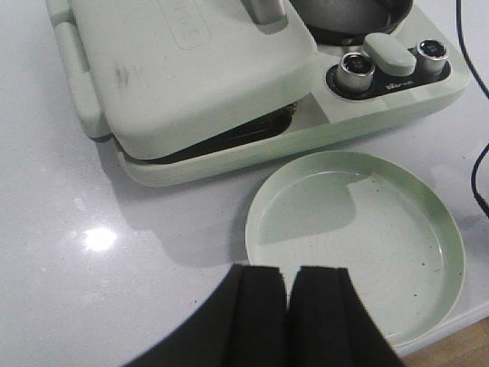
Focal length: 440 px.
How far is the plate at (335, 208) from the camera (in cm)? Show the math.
Real size ~ 18.6 cm
Edge pixels: (264, 183), (460, 292)
Apparent size = sqrt((460 - 264)**2 + (292 - 183)**2) = 224 px
Distance from the camera = focal length * real size / apparent size = 440 * 18.6 / 224 = 36.5 cm
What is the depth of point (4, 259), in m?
0.35
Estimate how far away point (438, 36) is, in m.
0.48
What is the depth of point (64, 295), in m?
0.34
